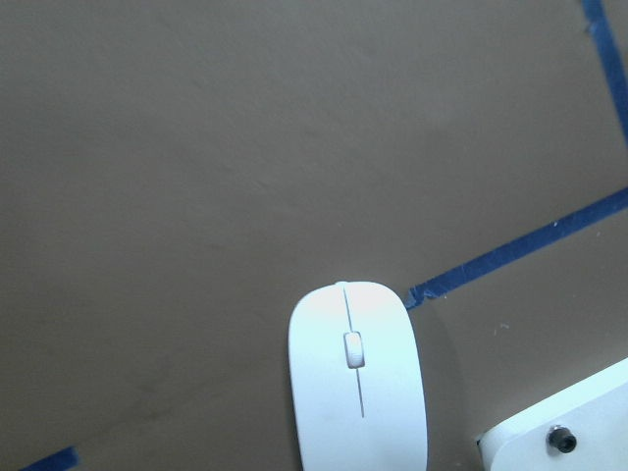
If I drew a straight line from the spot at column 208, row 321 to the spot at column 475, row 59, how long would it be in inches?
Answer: 6.7 in
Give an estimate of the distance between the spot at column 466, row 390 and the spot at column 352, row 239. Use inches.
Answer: 3.7 in
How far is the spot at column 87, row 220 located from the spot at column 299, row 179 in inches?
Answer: 3.7 in
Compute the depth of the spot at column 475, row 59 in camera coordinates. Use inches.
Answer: 8.1 in
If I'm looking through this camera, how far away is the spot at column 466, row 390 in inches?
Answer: 8.9 in
